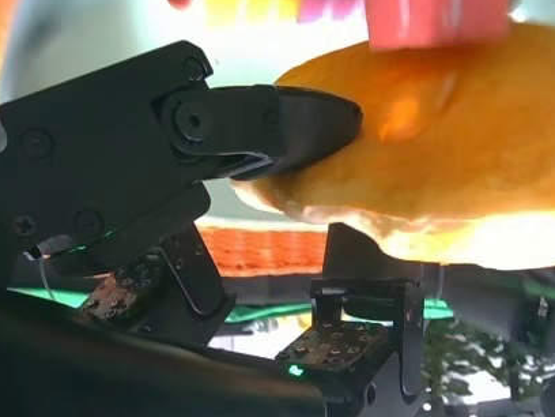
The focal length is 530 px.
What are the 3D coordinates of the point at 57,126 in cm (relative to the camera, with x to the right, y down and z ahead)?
(-2.8, -1.0, 7.2)

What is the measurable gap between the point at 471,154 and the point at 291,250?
0.36 meters

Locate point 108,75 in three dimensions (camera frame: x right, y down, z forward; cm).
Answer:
(-2.3, -1.8, 7.6)

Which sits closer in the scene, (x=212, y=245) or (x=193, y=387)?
(x=193, y=387)

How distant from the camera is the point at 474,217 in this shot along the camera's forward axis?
0.309 feet

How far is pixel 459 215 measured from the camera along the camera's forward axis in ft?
0.31

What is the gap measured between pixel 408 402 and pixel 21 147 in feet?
0.31

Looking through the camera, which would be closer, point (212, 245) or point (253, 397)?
point (253, 397)

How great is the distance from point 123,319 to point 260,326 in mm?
1009

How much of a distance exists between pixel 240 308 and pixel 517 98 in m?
0.84

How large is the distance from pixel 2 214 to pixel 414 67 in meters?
0.09

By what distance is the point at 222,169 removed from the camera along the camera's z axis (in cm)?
8.8

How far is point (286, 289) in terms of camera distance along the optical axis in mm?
913

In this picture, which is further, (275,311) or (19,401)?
(275,311)

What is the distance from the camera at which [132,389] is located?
59 mm

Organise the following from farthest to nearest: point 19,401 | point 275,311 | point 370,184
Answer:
point 275,311
point 370,184
point 19,401

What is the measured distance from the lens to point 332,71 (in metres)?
0.13

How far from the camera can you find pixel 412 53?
12.1 centimetres

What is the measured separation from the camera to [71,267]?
0.08 metres

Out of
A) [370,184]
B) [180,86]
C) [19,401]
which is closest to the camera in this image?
[19,401]

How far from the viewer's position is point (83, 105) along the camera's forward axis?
7.4 centimetres

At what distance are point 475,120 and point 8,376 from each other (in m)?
0.09

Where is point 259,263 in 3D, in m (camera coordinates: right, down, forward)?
(-0.015, 0.048, 0.453)
